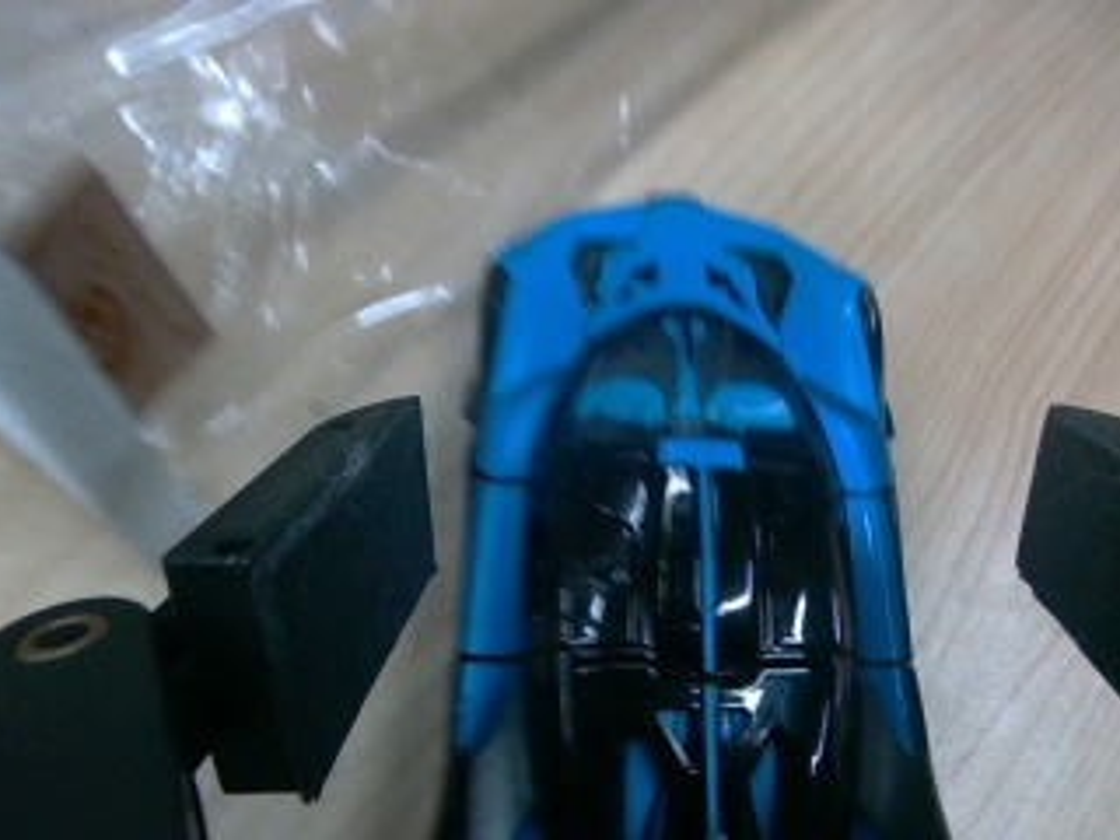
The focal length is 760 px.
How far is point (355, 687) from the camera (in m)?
0.079
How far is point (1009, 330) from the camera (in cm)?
16.2
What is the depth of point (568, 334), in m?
0.125
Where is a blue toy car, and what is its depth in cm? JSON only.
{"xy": [691, 698], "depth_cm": 8.0}
